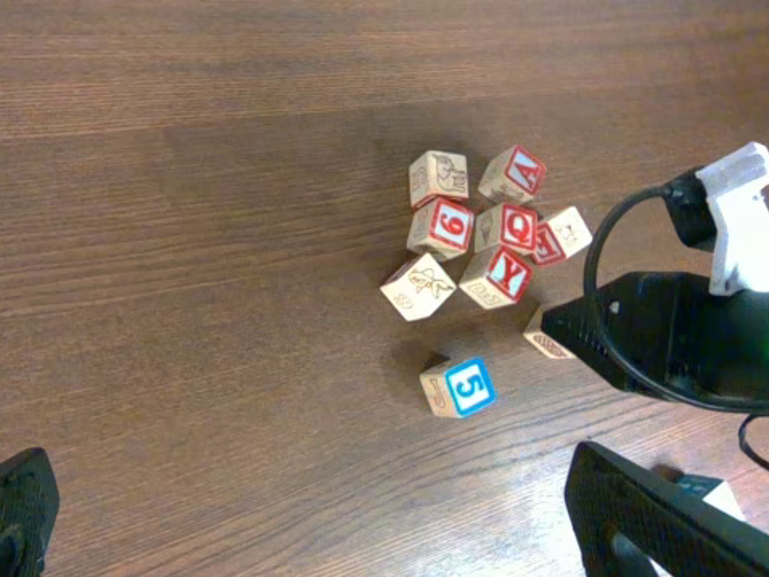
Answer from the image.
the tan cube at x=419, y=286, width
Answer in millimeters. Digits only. 38
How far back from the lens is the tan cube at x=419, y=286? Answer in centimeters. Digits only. 32.9
